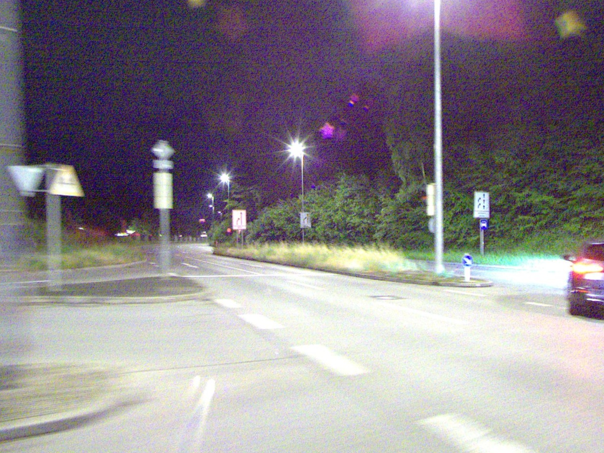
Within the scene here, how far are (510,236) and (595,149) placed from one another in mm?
6699

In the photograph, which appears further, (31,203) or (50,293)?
(31,203)

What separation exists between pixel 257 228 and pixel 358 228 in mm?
21100

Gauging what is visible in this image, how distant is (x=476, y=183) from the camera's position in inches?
1281

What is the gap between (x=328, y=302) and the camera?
1102cm

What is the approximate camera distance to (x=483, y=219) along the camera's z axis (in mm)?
30837

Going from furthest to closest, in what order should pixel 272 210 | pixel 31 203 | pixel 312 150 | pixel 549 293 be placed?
pixel 312 150, pixel 272 210, pixel 31 203, pixel 549 293

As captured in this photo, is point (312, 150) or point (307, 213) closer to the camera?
point (307, 213)

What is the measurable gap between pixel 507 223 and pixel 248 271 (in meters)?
19.4

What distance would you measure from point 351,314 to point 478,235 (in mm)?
23801

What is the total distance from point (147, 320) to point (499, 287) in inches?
425

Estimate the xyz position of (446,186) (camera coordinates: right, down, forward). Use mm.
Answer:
(10219, -2678, 34207)

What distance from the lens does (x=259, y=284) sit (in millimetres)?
14391

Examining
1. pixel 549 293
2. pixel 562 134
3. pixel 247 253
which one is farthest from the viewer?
pixel 247 253

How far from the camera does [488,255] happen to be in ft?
95.6

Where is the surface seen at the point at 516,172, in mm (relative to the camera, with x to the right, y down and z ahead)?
(13227, -3191, 30093)

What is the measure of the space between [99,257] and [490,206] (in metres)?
24.8

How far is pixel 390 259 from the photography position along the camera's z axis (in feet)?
71.7

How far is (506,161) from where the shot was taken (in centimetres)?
2937

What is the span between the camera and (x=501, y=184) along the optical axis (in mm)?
30457

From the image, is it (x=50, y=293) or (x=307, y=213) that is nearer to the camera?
(x=50, y=293)

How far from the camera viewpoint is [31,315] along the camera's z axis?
27.9 feet

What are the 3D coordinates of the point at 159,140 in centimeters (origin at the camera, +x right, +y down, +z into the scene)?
(-453, -262, 1500)
